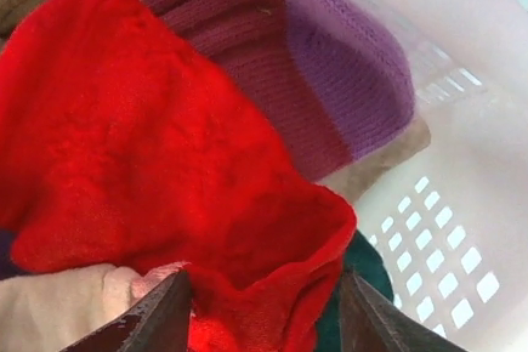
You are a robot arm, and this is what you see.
**Which half of the frame is the better place to drop a tool that must not touch the part of the white basket seen at 505,220, left or right?**
left

**If you ran np.fliplr on the photo, which side would the clipped red sock seen at 126,163 appear on, left or right?**
right

